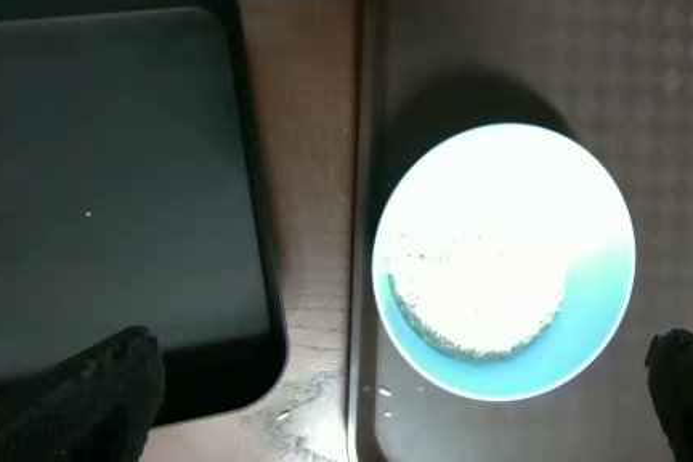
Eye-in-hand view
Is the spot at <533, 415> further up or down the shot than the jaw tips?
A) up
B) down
B

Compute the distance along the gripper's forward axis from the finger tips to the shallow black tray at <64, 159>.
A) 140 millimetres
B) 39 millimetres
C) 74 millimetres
A

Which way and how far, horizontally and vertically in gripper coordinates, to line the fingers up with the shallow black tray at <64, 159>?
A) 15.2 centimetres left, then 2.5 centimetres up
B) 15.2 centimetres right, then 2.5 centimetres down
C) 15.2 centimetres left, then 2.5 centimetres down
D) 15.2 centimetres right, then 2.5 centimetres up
C

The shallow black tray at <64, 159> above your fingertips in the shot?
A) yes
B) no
A

